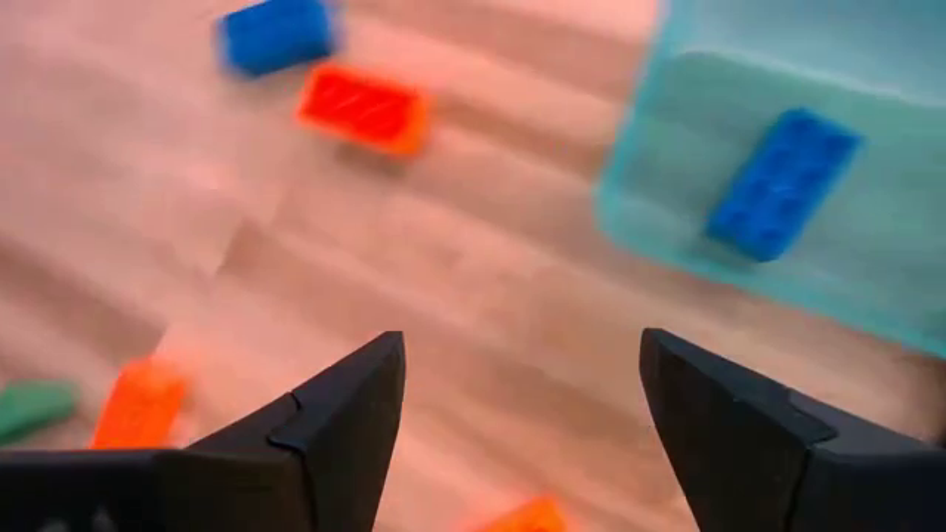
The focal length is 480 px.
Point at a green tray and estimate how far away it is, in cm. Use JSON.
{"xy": [872, 222], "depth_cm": 22.9}
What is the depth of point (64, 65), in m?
0.334
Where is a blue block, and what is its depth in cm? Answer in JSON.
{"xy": [781, 181], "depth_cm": 21.7}
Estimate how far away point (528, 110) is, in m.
0.267
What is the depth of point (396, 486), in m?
0.266
